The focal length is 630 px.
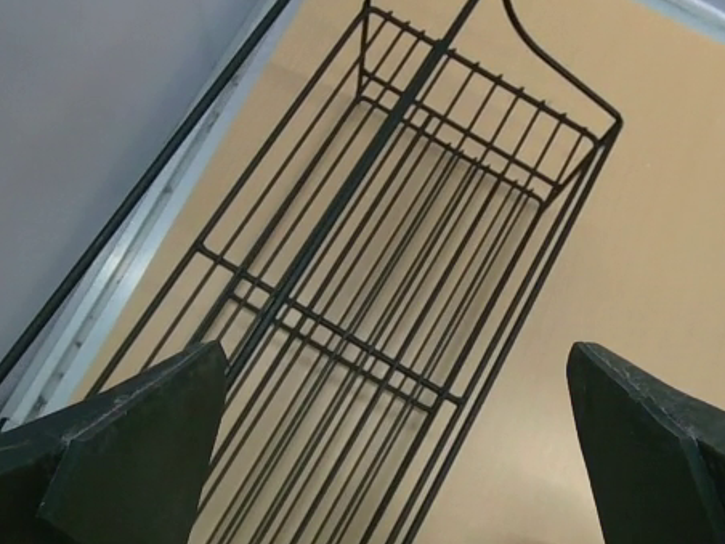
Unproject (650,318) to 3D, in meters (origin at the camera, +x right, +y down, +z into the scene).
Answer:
(0.259, 0.042, 0.542)

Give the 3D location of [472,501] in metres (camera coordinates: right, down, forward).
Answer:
(0.088, 0.184, 0.494)

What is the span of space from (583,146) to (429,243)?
0.594 feet

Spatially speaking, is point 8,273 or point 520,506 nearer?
point 8,273

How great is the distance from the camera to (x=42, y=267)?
47.3cm

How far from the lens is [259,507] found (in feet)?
1.592

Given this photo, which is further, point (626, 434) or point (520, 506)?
point (520, 506)

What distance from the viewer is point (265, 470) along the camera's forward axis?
1.609ft

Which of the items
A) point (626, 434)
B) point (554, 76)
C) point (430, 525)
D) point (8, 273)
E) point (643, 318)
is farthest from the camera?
point (554, 76)

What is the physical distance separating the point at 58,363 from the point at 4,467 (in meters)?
0.491

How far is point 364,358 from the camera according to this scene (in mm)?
497

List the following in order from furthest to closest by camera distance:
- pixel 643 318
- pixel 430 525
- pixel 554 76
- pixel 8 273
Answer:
1. pixel 554 76
2. pixel 643 318
3. pixel 430 525
4. pixel 8 273

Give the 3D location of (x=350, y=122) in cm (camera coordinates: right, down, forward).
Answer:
(-1.0, -13.4, 57.2)

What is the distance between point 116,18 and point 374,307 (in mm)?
279

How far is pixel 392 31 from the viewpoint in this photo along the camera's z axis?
600mm

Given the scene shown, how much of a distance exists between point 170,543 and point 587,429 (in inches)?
3.45

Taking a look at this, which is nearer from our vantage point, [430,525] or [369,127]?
[430,525]

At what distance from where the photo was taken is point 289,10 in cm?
59.8

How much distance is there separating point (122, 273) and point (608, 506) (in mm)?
489

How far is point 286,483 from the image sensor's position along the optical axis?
488 millimetres

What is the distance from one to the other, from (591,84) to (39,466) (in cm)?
61.8

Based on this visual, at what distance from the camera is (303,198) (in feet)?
1.810

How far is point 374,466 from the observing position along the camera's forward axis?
1.621ft
